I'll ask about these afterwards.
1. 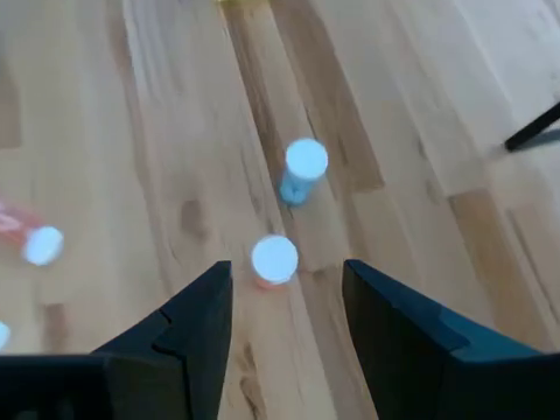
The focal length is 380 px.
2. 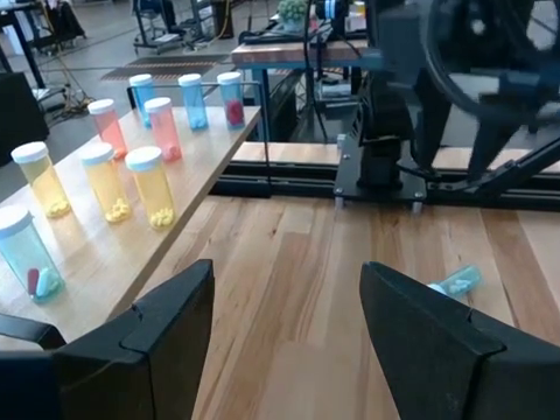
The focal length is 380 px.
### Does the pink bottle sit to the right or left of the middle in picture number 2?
left

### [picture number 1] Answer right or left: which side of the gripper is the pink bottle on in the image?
left

